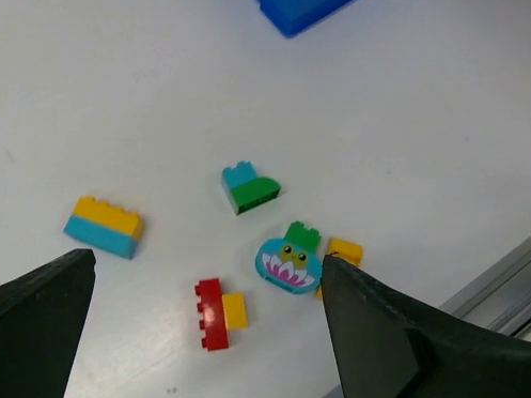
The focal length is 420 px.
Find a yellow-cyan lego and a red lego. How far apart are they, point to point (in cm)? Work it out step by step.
Yellow-cyan lego: at (109, 216), depth: about 40.1 cm
Red lego: at (208, 289), depth: about 38.4 cm
Difference across the image: about 11.6 cm
Depth difference = 40.1 - 38.4 = 1.7 cm
Total distance = sqrt(difference across the image^2 + depth difference^2) = sqrt(11.6^2 + 1.7^2) = 11.7 cm
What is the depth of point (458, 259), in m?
0.422
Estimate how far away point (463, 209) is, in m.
0.436
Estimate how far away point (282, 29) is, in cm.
48.6
